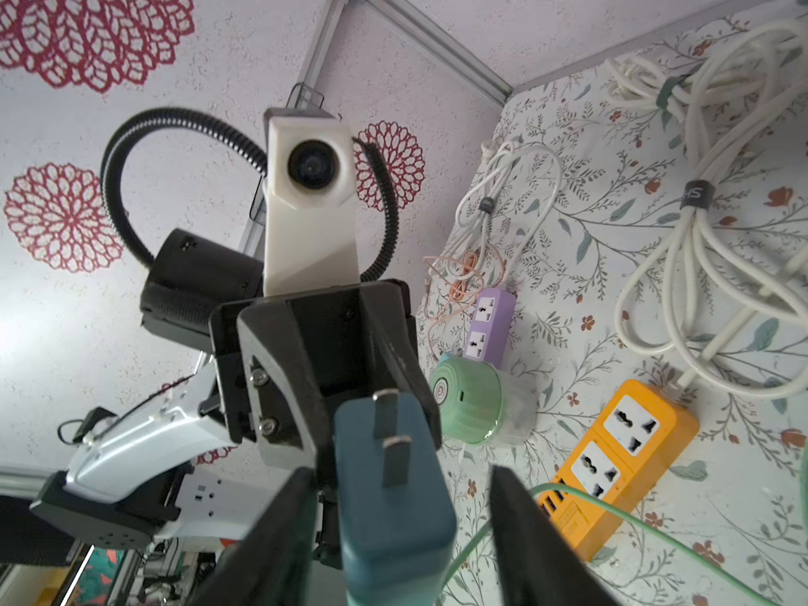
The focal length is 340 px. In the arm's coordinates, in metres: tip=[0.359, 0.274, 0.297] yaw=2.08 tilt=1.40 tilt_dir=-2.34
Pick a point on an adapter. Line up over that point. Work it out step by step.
Adapter: at (387, 486)
Where the gripper would land: (404, 488)
Offset right in the image ≈ 0.012 m (as if seen from straight overhead; perspective puts the point's pixel left of the landing spot)
Offset up in the image ≈ -0.005 m
Image right, in the arm's axes = (cos(yaw), sin(yaw)) = (cos(2.08), sin(2.08)) = (-0.487, 0.873)
Image up, in the arm's axes = (-sin(yaw), cos(yaw)) = (-0.873, -0.487)
Move = offset right × image right + offset up × image up = 0.012 × (-0.487, 0.873) + (-0.005) × (-0.873, -0.487) = (-0.001, 0.013) m
Goal = tip + move = (0.359, 0.274) + (-0.001, 0.013) = (0.358, 0.287) m
Length of the move = √((-0.001)² + 0.013²) = 0.013 m
Lined up before the move (within 0.02 m)? 0.013 < 0.02, so yes
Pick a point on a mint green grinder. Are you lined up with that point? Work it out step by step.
Mint green grinder: at (462, 402)
Where the gripper would land: (404, 488)
Offset right in the image ≈ -0.166 m (as if seen from straight overhead; perspective puts the point's pixel right of the landing spot)
Offset up in the image ≈ 0.144 m
Image right, in the arm's axes = (cos(yaw), sin(yaw)) = (cos(2.08), sin(2.08)) = (-0.487, 0.873)
Image up, in the arm's axes = (-sin(yaw), cos(yaw)) = (-0.873, -0.487)
Move = offset right × image right + offset up × image up = -0.166 × (-0.487, 0.873) + 0.144 × (-0.873, -0.487) = (-0.045, -0.215) m
Goal = tip + move = (0.359, 0.274) + (-0.045, -0.215) = (0.314, 0.059) m
Length of the move = √((-0.045)² + (-0.215)²) = 0.220 m
Lined up (within 0.02 m)? 0.220 ≥ 0.02, so no
